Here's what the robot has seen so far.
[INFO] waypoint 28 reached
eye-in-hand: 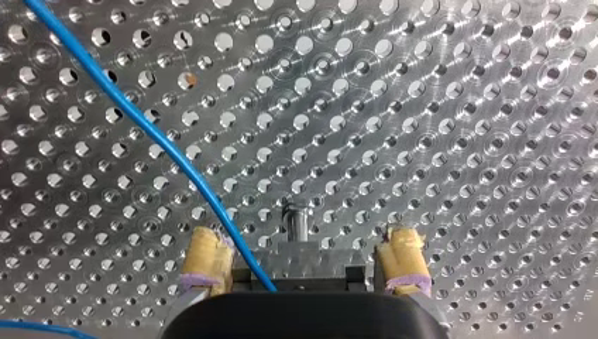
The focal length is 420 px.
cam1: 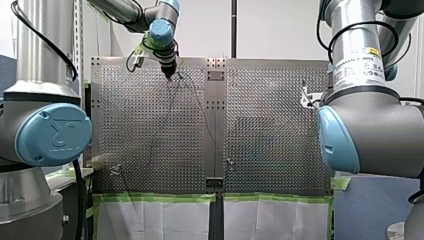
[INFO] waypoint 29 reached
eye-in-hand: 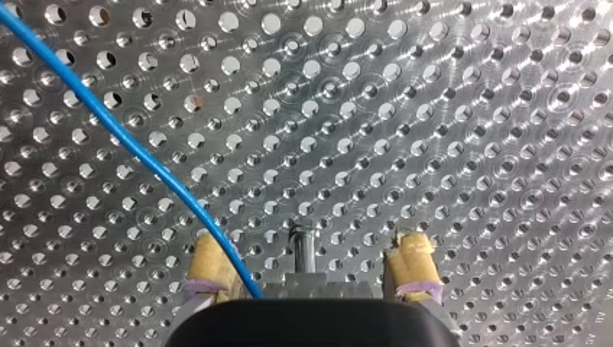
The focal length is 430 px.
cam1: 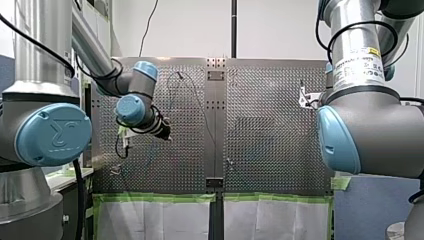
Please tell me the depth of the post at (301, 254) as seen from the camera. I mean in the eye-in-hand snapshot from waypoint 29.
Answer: About 0.236 meters from the camera.
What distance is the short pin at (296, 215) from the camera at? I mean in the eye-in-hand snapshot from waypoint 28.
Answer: 0.247 meters, roughly.
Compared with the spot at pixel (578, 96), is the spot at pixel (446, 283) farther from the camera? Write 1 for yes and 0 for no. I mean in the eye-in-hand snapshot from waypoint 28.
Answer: 1
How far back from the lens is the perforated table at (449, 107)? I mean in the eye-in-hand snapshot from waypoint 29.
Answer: I'd say 0.225 meters.
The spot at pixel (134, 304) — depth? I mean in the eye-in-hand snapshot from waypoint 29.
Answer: The spot at pixel (134, 304) sits about 0.280 meters away.
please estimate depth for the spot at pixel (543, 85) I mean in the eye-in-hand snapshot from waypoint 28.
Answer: I'd estimate 0.224 meters.
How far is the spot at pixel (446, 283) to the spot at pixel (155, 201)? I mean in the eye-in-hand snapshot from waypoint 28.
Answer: 0.194 meters or so.
